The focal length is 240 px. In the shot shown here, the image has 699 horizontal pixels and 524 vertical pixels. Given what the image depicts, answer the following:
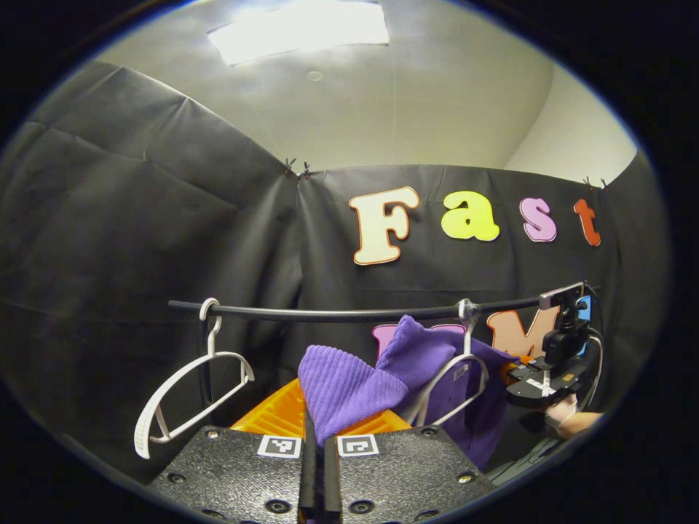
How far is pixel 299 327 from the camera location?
2.503 feet

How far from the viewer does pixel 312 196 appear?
976mm

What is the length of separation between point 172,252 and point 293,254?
0.481 meters

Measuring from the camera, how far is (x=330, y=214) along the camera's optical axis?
918 mm

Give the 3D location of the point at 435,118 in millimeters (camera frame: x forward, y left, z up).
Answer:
(1505, -763, 1344)

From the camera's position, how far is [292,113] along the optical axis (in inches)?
65.66

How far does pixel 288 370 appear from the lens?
71.3 centimetres

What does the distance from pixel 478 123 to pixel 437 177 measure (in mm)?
1270

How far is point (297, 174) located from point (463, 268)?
0.857 m

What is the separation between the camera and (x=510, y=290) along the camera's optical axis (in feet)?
2.148

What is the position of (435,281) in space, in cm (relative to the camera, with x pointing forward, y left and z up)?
(72.8, -28.6, -7.0)

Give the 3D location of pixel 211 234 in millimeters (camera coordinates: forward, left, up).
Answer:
(522, 354, 83)

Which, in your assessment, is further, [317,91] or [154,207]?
[317,91]

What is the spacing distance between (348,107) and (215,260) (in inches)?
72.27

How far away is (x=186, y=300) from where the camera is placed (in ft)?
1.395

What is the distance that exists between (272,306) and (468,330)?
1.856ft

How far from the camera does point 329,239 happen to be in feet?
2.869

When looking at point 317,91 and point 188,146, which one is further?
point 317,91

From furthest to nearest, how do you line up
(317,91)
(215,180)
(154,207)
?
(317,91), (215,180), (154,207)

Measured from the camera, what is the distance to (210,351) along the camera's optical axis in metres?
0.245

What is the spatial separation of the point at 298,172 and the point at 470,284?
931 mm

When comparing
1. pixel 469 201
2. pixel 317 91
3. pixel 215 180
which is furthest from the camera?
pixel 317 91

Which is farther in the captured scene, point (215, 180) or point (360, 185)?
point (360, 185)
